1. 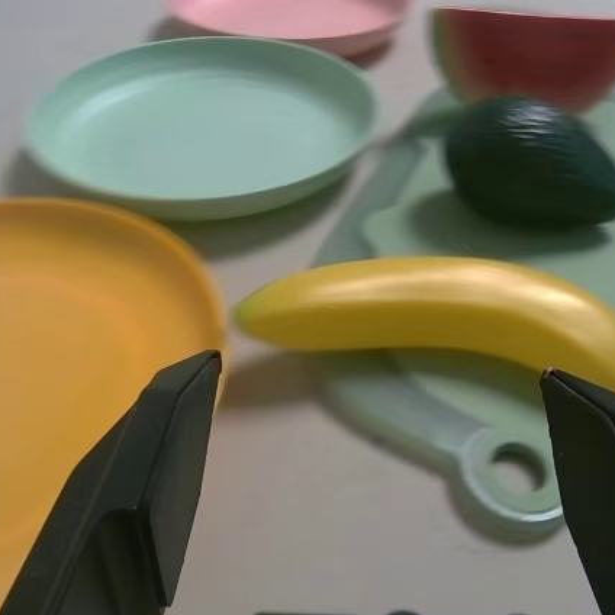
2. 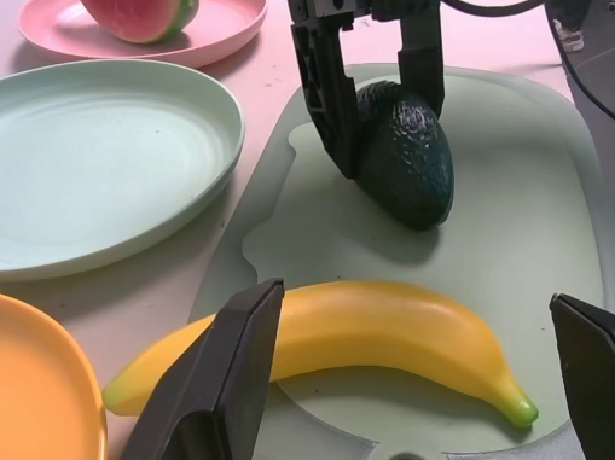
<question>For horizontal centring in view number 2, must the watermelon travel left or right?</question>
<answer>Right</answer>
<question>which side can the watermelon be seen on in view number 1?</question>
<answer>Right</answer>
